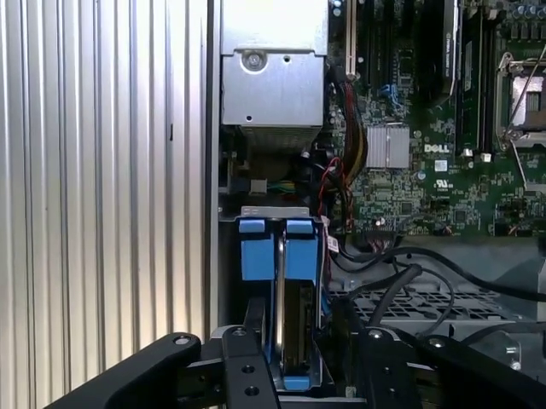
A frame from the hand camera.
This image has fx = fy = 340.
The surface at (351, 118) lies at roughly 282 millimeters from the camera.
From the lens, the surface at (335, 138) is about 348 millimeters away.
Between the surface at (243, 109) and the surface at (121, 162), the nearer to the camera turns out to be the surface at (243, 109).
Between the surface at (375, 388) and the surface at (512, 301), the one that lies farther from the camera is the surface at (512, 301).
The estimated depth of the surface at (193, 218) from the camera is 379 millimeters.
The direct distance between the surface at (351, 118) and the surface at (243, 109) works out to 114 millimeters.
